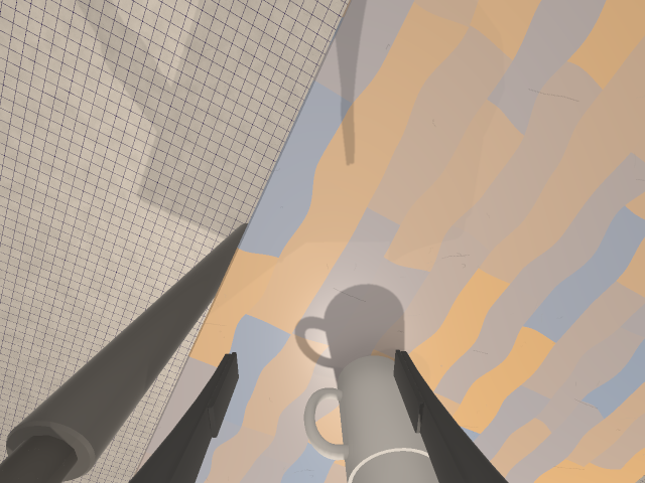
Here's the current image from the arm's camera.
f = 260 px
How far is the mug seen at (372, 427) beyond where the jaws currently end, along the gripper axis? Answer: 4.0 cm.
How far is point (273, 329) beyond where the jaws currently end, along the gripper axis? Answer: 11.4 cm.
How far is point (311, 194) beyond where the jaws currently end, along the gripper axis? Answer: 10.9 cm.
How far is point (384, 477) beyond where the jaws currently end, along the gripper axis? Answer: 4.9 cm.
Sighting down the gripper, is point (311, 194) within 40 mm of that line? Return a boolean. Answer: False
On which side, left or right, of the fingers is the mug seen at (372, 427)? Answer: Right.
